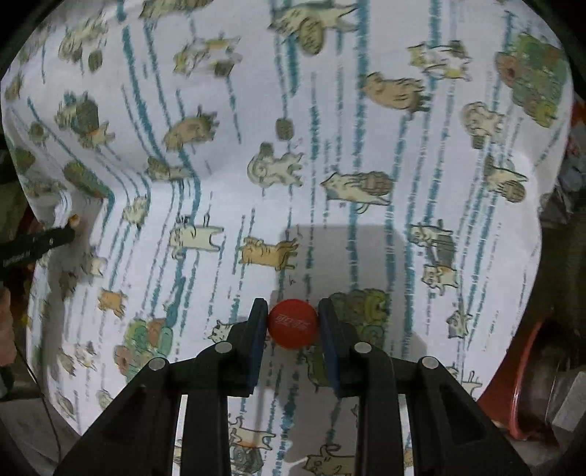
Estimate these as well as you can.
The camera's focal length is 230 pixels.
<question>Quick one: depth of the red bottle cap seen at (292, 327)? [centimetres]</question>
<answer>Roughly 10.1 cm.</answer>
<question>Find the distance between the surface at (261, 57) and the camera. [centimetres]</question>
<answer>Roughly 9.9 cm.</answer>
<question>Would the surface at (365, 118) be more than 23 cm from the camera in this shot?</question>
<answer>No.</answer>
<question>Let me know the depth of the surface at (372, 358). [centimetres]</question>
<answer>Roughly 6.5 cm.</answer>
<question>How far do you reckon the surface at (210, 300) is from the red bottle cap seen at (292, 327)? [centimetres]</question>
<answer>Roughly 5.4 cm.</answer>
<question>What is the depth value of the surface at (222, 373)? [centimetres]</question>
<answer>Roughly 6.3 cm.</answer>
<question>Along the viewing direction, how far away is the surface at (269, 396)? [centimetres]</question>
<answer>Roughly 10.2 cm.</answer>
